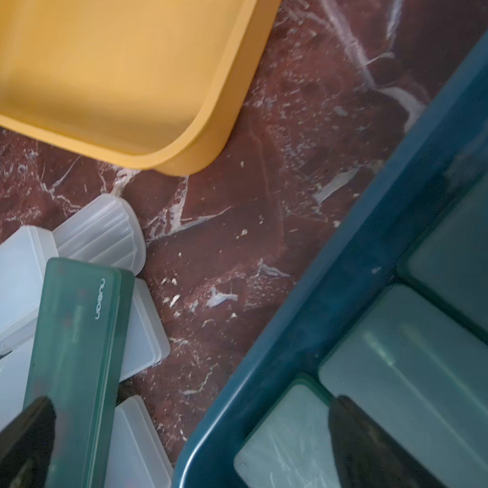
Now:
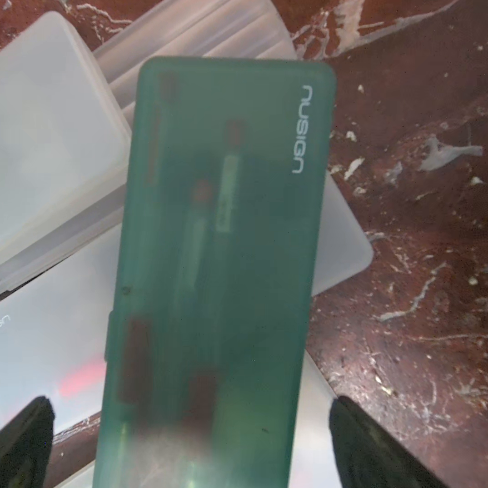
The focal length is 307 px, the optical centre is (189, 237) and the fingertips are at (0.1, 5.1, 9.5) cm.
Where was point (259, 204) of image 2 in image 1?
[85, 331]
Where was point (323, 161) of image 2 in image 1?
[113, 312]
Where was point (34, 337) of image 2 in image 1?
[14, 379]
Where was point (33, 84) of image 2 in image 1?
[16, 258]
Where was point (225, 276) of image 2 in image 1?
[72, 364]
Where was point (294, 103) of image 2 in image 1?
[97, 286]
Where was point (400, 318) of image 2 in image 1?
[194, 394]
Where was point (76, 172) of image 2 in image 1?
[29, 301]
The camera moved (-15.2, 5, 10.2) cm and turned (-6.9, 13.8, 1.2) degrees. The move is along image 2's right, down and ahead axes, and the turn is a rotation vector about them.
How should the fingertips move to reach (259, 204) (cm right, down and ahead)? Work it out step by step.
Same point in image 1: (85, 331)
Lens distortion: small
With the camera's turn undone = (85, 331) rotated by (6.9, -13.8, -1.2) degrees = (0, 303)
Shift in x = 0 - 259 = -259 px
Pixels from centre = 0 - 189 = -189 px
Depth = (focal length × move right - pixels from centre × move ahead) / shift = (307 × (-15.2) - (-189) × 10.2) / (-259) = (-4666.4 - (-1927.8)) / (-259) = -2738.6 / (-259) = 10.6 cm
Right of the camera = (x - centre x) × depth / focal length = (259 - 189) × 10.6 / 307 = 2.4 cm
Down from the camera = (y - centre y) × depth / focal length = (204 - 237) × 10.6 / 307 = -1.1 cm
Offset = (right, down, depth) - fingertips = (2.4, -1.1, 10.6) - (0.1, 5.1, 9.5) = (2.3, -6.2, 1.1) cm
If I closed now, would that point be between the fingertips? no
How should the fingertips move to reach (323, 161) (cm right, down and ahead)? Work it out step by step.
Same point in image 1: (113, 312)
Lens distortion: small
With the camera's turn undone = (113, 312) rotated by (6.9, -13.8, -1.2) degrees = (32, 281)
Shift in x = 32 - 323 = -291 px
Pixels from centre = 32 - 189 = -157 px
Depth = (focal length × move right - pixels from centre × move ahead) / shift = (307 × (-15.2) - (-157) × 10.2) / (-291) = (-4666.4 - (-1601.4)) / (-291) = -3065 / (-291) = 10.5 cm
Right of the camera ≈ 4.6 cm
Down from the camera ≈ -2.4 cm
Offset = (right, down, depth) - fingertips = (4.6, -2.4, 10.5) - (0.1, 5.1, 9.5) = (4.5, -7.5, 1.0) cm
If I closed now, would that point be between the fingertips? no
